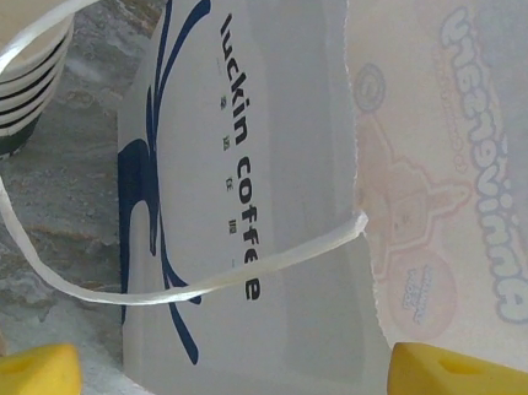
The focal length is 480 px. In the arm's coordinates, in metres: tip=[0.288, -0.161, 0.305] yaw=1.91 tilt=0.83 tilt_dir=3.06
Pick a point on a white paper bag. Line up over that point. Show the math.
White paper bag: at (381, 58)
Spot straight below the gripper: (72, 343)
Error right in the picture: about 0.128 m
Error up in the picture: about 0.151 m
Picture right, in the arm's axes = (cos(yaw), sin(yaw)) = (cos(1.91), sin(1.91)) = (-0.333, 0.943)
Picture up, in the arm's axes = (-sin(yaw), cos(yaw)) = (-0.943, -0.333)
Move = error right * picture right + error up * picture up = 0.128 * (-0.333, 0.943) + 0.151 * (-0.943, -0.333) = (-0.185, 0.070) m
Goal = tip + move = (0.288, -0.161) + (-0.185, 0.070) = (0.103, -0.091) m
Length of the move = sqrt((-0.185)^2 + 0.070^2) = 0.198 m
Lined up before the move (within 0.02 m)? 0.198 >= 0.02, so no
